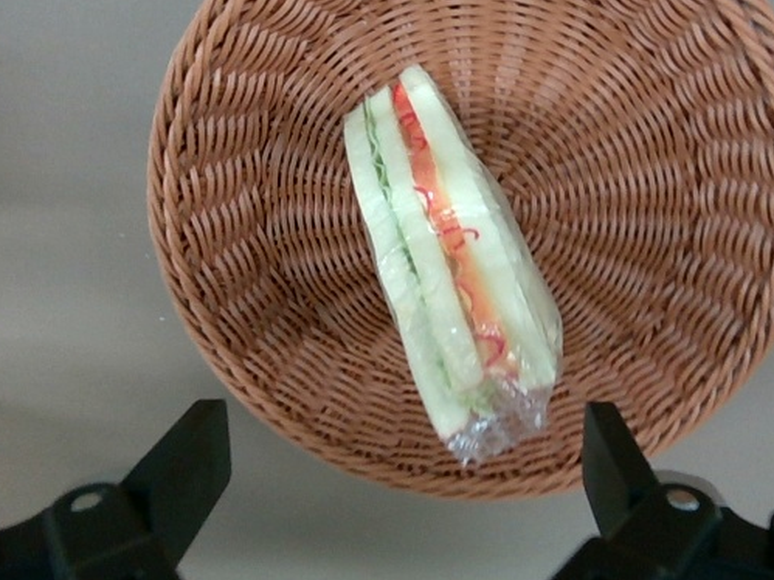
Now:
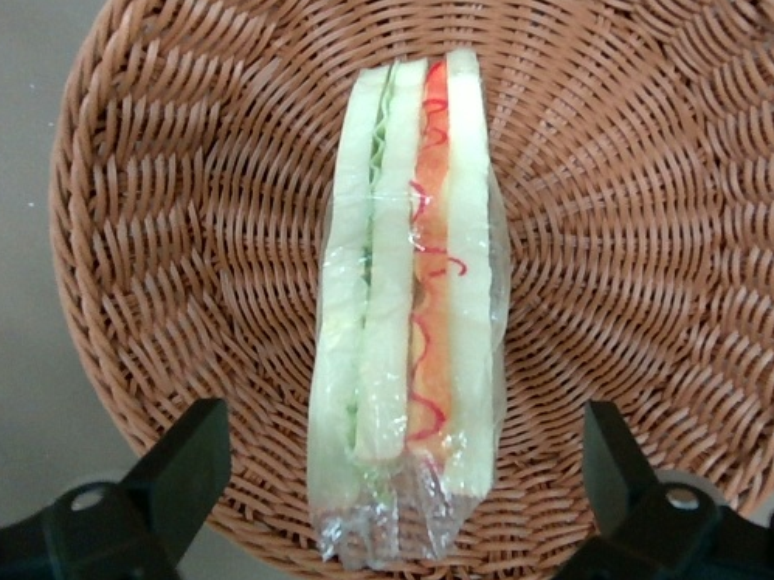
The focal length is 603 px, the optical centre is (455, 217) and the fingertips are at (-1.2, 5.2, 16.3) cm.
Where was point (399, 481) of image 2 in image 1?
[493, 398]
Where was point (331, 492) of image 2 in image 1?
[450, 421]
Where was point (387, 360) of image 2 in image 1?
[446, 320]
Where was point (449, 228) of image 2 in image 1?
[454, 209]
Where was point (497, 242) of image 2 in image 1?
[494, 204]
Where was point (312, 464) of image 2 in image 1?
[429, 408]
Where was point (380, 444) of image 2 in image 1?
[465, 376]
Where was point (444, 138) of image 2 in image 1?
[424, 143]
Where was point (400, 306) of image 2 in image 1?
[441, 279]
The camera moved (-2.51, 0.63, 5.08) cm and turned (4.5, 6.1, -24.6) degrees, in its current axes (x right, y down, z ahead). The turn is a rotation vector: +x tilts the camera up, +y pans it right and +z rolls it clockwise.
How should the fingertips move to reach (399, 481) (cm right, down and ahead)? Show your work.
Same point in image 1: (493, 398)
Lens distortion: small
Corrected for the turn = (493, 398) rotated by (-4.5, -6.1, 24.6) degrees = (339, 436)
Disparity in x = 339 - 399 = -60 px
Pixels from centre = 339 - 455 = -116 px
Depth = (focal length × move right - pixels from centre × move ahead) / disparity = (603 × (-2.51) - (-116) × 5.08) / (-60) = (-1513.53 - (-589.28)) / (-60) = -924.25 / (-60) = 15.4 cm
Right of the camera = (x - centre x) × depth / focal length = (399 - 455) × 15.4 / 603 = -1.4 cm
Down from the camera = (y - centre y) × depth / focal length = (481 - 217) × 15.4 / 603 = 6.7 cm
Offset = (right, down, depth) - fingertips = (-1.4, 6.7, 15.4) - (-1.2, 5.2, 16.3) = (-0.2, 1.5, -0.9) cm
If I closed now, would that point be between the fingertips? maybe
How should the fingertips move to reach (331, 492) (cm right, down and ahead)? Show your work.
Same point in image 1: (450, 421)
Lens distortion: small
Corrected for the turn = (450, 421) rotated by (-4.5, -6.1, 24.6) degrees = (287, 442)
Disparity in y = 442 - 492 = -50 px
Pixels from centre = 442 - 217 = 225 px
Depth = (focal length × move down - pixels from centre × move ahead) / disparity = (603 × 0.63 - 225 × 5.08) / (-50) = (379.89 - 1143) / (-50) = -763.11 / (-50) = 15.3 cm
Right of the camera = (x - centre x) × depth / focal length = (331 - 455) × 15.3 / 603 = -3.1 cm
Down from the camera = (y - centre y) × depth / focal length = (492 - 217) × 15.3 / 603 = 7.0 cm
Offset = (right, down, depth) - fingertips = (-3.1, 7.0, 15.3) - (-1.2, 5.2, 16.3) = (-1.9, 1.8, -1.0) cm
If I closed now, would that point be between the fingertips? maybe
